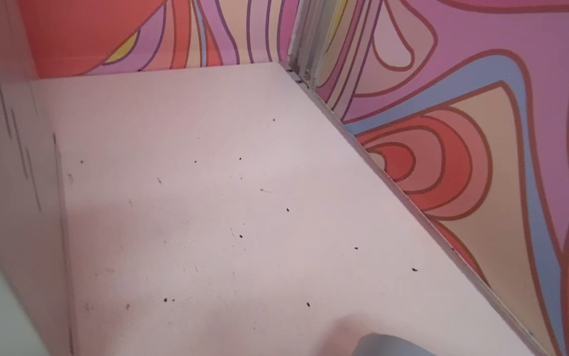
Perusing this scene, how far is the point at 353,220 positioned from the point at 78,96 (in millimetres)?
299

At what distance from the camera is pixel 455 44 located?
1.160ft

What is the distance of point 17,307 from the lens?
0.090 meters

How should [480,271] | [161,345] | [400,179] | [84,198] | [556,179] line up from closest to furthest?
1. [161,345]
2. [84,198]
3. [556,179]
4. [480,271]
5. [400,179]

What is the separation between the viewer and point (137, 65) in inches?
17.03

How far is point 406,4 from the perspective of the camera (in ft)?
1.297

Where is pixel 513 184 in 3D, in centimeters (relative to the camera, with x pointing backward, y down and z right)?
(-32.5, 0.8, 18.1)

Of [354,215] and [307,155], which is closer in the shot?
[354,215]

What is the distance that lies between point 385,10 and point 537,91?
17.8 centimetres

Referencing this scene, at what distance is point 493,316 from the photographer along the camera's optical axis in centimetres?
26.7

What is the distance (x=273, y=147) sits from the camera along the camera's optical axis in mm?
351

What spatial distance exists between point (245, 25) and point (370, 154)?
8.97 inches

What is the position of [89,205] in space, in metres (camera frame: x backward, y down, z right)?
(-0.246, 0.019, -0.152)

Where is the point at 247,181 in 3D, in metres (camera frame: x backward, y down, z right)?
(-0.307, 0.004, -0.035)

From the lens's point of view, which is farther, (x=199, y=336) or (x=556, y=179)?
(x=556, y=179)

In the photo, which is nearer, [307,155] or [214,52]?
[307,155]

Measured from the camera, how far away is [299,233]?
278 millimetres

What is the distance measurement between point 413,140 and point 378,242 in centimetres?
15.6

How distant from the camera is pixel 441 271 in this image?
0.285 metres

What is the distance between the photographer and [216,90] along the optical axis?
0.407 meters

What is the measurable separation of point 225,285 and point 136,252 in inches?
2.65

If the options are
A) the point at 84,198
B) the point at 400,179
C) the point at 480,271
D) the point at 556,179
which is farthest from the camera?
the point at 400,179

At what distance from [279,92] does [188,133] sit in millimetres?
138
